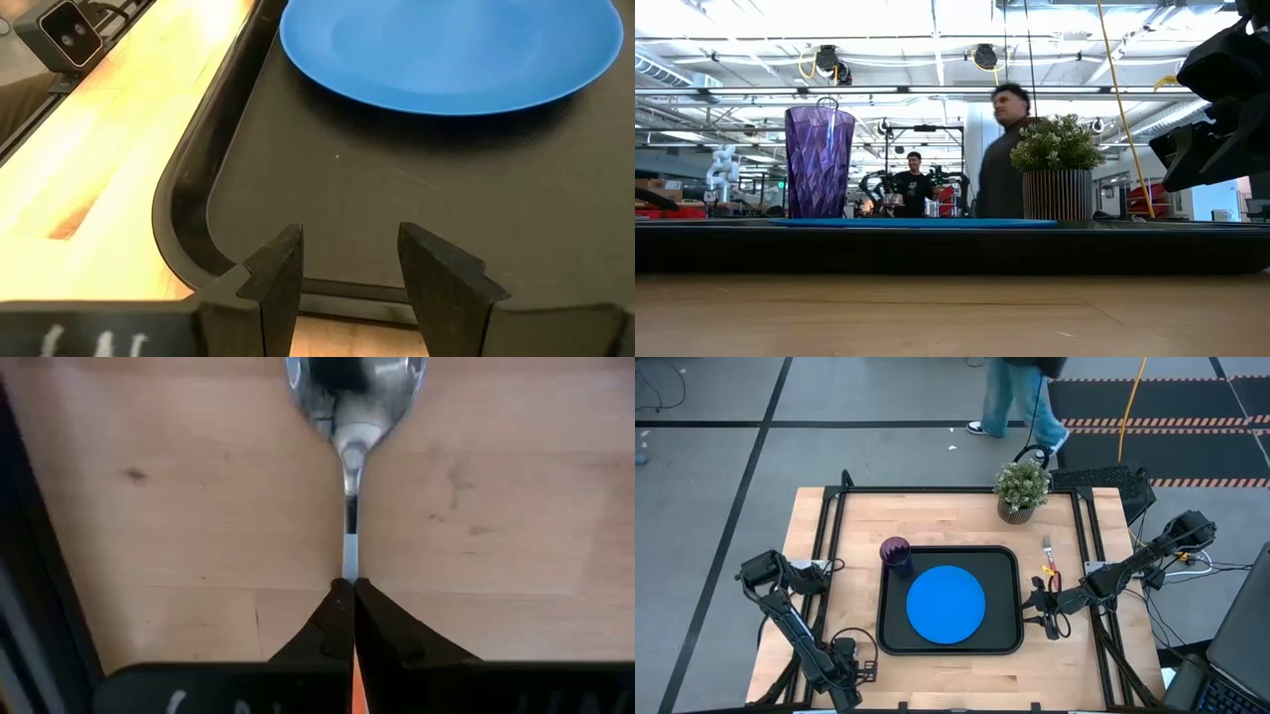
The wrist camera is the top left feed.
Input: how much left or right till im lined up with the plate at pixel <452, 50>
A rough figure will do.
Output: It's 9 cm right.
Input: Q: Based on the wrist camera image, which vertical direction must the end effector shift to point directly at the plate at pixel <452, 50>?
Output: Up, in the camera frame.
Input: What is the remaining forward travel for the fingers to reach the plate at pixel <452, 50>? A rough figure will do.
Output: Something like 16 cm.
